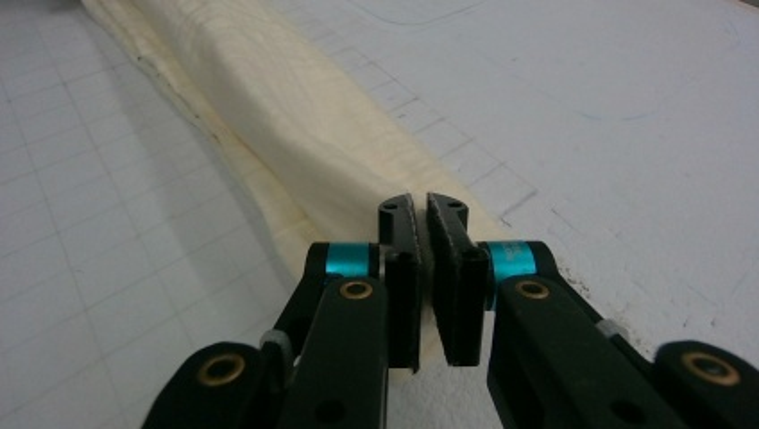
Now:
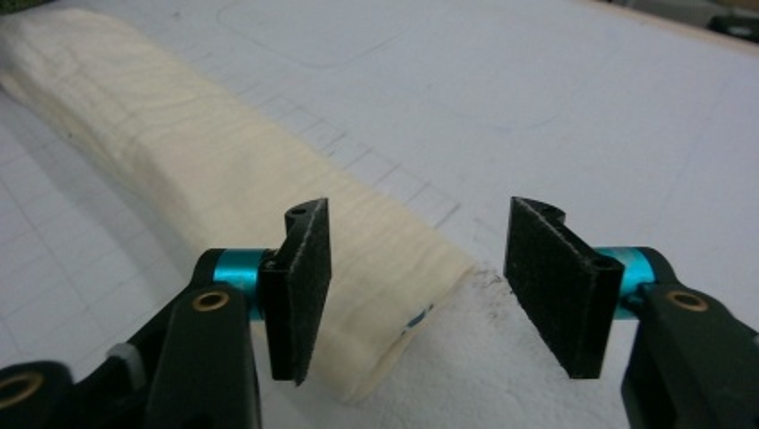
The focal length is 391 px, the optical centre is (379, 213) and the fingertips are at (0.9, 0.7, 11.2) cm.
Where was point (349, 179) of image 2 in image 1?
[417, 145]
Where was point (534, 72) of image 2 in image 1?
[634, 60]
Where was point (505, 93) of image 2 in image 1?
[599, 79]
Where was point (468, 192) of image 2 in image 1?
[546, 179]
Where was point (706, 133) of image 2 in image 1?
out of view
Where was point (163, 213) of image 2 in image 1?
[224, 151]
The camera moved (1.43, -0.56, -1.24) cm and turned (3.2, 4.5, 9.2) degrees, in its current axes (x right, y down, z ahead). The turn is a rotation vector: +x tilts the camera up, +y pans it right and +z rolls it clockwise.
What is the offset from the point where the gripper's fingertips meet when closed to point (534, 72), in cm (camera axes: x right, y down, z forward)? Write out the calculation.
Match in image 1: (634, 60)
Lens distortion: small
Corrected for the turn = (634, 60) rotated by (-3.2, -4.5, -9.2) degrees = (564, 57)
Shift in x = 564 - 534 = 30 px
Pixels from centre = 564 - 379 = 185 px
Depth = (focal length × move right - pixels from centre × move ahead) / shift = (391 × 1.43 - 185 × (-1.24)) / 30 = (559.13 - (-229.4)) / 30 = 788.53 / 30 = 26.3 cm
Right of the camera = (x - centre x) × depth / focal length = (534 - 379) × 26.3 / 391 = 10.4 cm
Down from the camera = (y - centre y) × depth / focal length = (72 - 213) × 26.3 / 391 = -9.5 cm
Offset = (right, down, depth) - fingertips = (10.4, -9.5, 26.3) - (0.9, 0.7, 11.2) = (9.5, -10.2, 15.1) cm
Between the fingers? no
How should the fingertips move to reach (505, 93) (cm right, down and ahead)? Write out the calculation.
Match in image 1: (599, 79)
Lens distortion: small
Corrected for the turn = (599, 79) rotated by (-3.2, -4.5, -9.2) degrees = (536, 78)
Shift in x = 536 - 505 = 31 px
Pixels from centre = 536 - 379 = 157 px
Depth = (focal length × move right - pixels from centre × move ahead) / shift = (391 × 1.43 - 157 × (-1.24)) / 31 = (559.13 - (-194.68)) / 31 = 753.81 / 31 = 24.3 cm
Right of the camera = (x - centre x) × depth / focal length = (505 - 379) × 24.3 / 391 = 7.8 cm
Down from the camera = (y - centre y) × depth / focal length = (93 - 213) × 24.3 / 391 = -7.5 cm
Offset = (right, down, depth) - fingertips = (7.8, -7.5, 24.3) - (0.9, 0.7, 11.2) = (6.9, -8.2, 13.1) cm
Between the fingers? no
